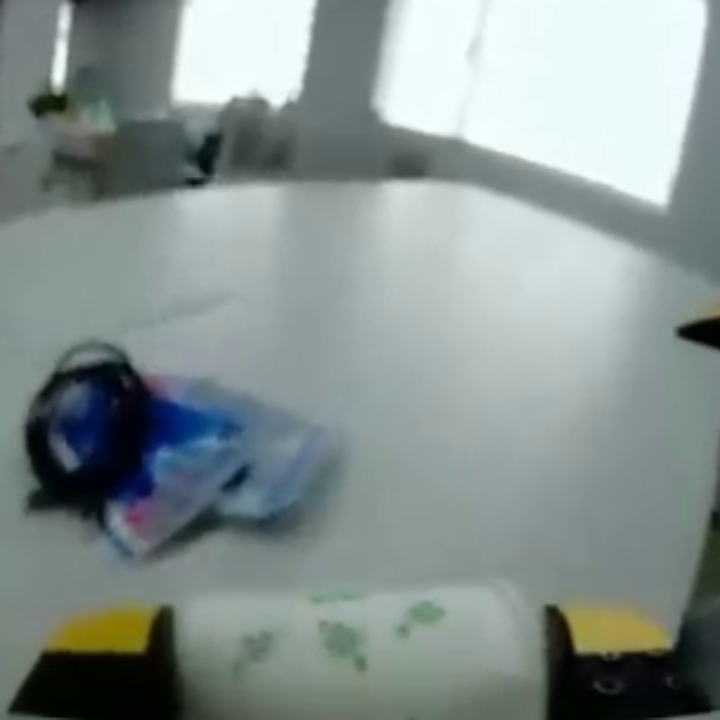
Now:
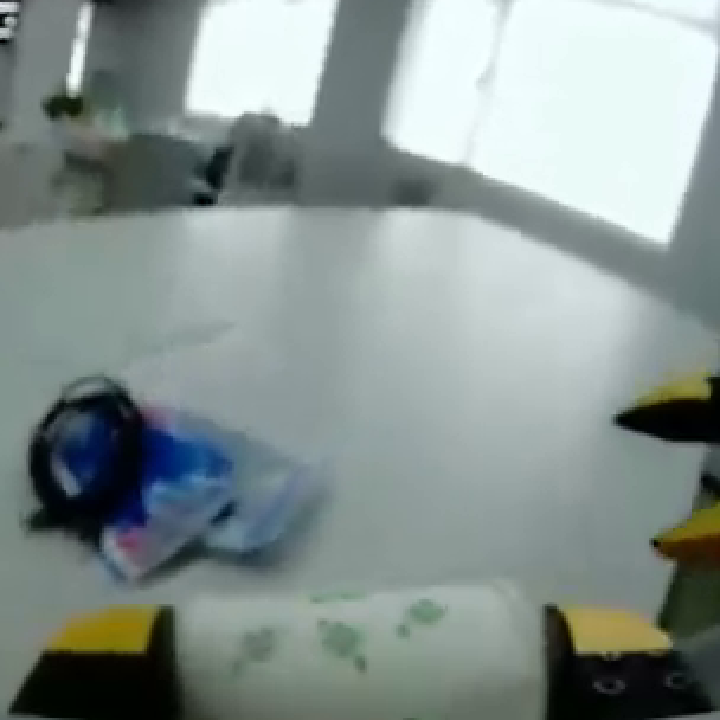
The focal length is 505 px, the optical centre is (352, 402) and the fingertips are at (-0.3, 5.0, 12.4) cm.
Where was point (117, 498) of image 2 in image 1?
[120, 471]
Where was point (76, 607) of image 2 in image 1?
[76, 605]
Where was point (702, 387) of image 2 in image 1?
out of view
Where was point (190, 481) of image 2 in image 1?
[199, 445]
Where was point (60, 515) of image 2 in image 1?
[60, 492]
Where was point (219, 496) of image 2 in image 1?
[230, 459]
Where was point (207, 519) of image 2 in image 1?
[219, 486]
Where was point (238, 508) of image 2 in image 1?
[251, 471]
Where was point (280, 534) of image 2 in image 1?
[297, 498]
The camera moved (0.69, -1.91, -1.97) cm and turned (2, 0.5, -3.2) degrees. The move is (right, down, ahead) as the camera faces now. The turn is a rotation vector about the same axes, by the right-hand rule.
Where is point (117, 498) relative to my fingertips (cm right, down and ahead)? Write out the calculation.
Match in image 1: (120, 471)
Lens distortion: too large to triangulate
Estimated depth ≈ 31.0 cm
Right of the camera ≈ -15.9 cm
Down from the camera ≈ 6.5 cm
Offset = (right, down, depth) - fingertips = (-15.9, 6.5, 31.0) - (-0.3, 5.0, 12.4) = (-15.6, 1.5, 18.6) cm
Is that point where the fingertips would close? no
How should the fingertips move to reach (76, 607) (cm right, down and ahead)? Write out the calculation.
Match in image 1: (76, 605)
Lens distortion: too large to triangulate
Estimated depth ≈ 25.8 cm
Right of the camera ≈ -16.9 cm
Down from the camera ≈ 12.6 cm
Offset = (right, down, depth) - fingertips = (-16.9, 12.6, 25.8) - (-0.3, 5.0, 12.4) = (-16.6, 7.6, 13.4) cm
Is that point where the fingertips would close? no
